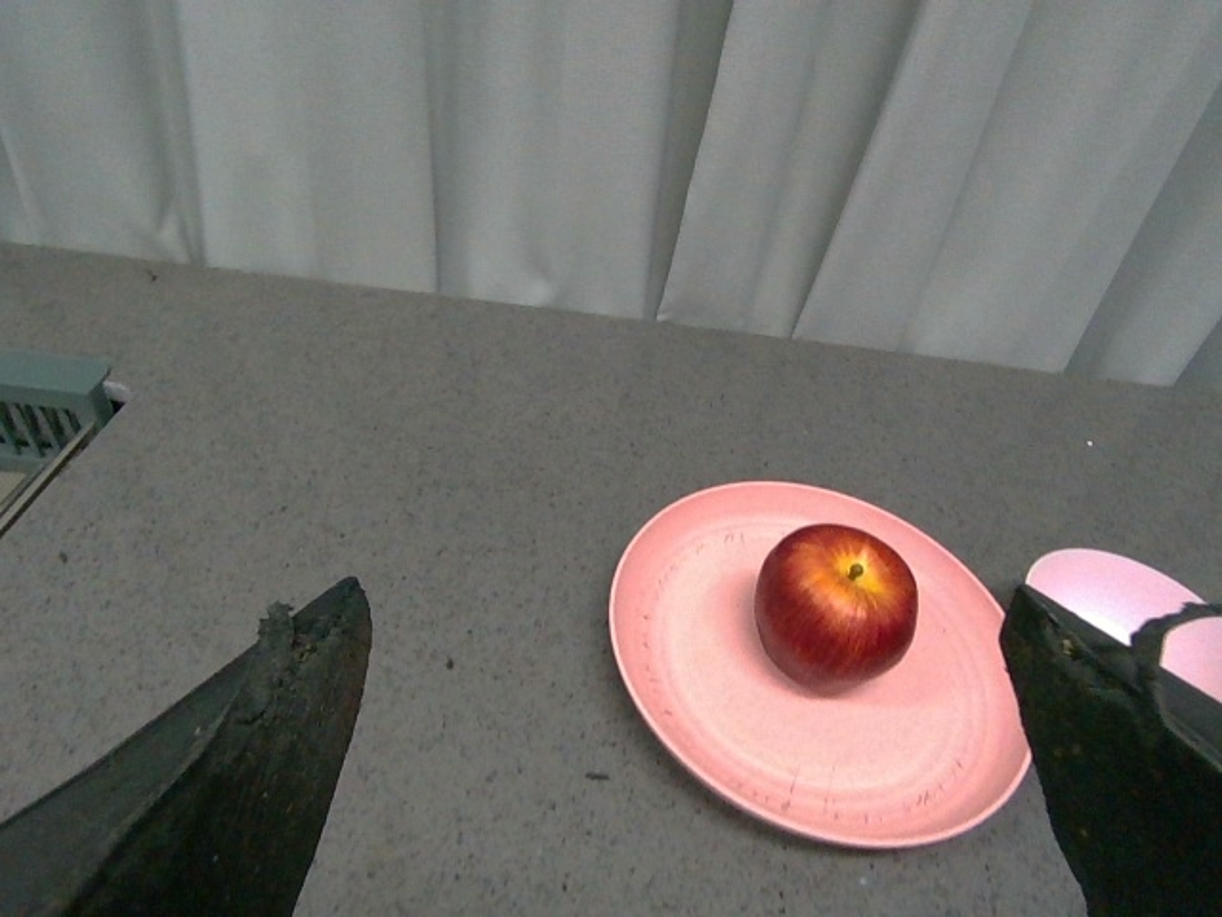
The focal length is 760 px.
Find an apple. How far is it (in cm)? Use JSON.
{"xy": [833, 587], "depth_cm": 36.5}
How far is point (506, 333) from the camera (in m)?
0.654
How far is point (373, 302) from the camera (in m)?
0.669
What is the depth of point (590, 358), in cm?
63.9
